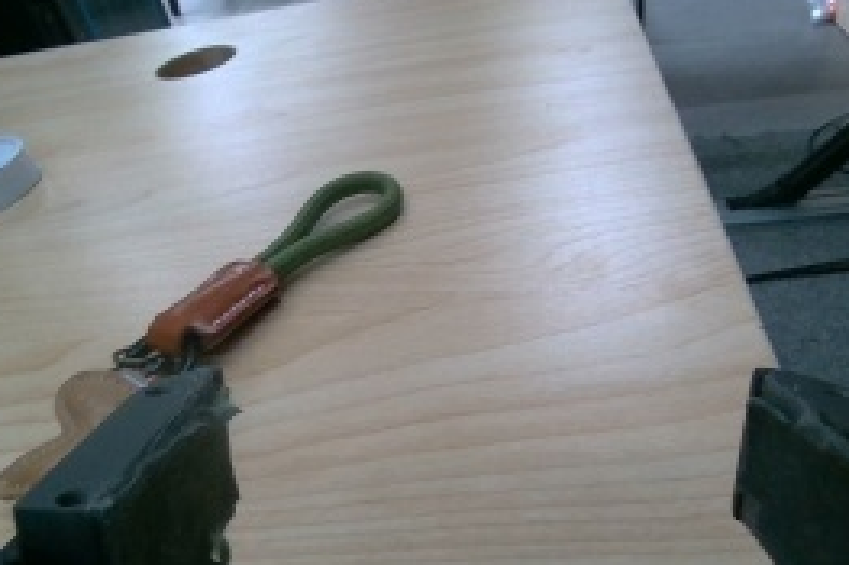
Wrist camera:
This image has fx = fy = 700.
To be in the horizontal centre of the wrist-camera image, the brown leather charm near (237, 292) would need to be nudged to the right.
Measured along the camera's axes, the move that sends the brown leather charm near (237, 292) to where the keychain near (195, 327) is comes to 0.009 m left, 0.011 m down and 0.010 m back.
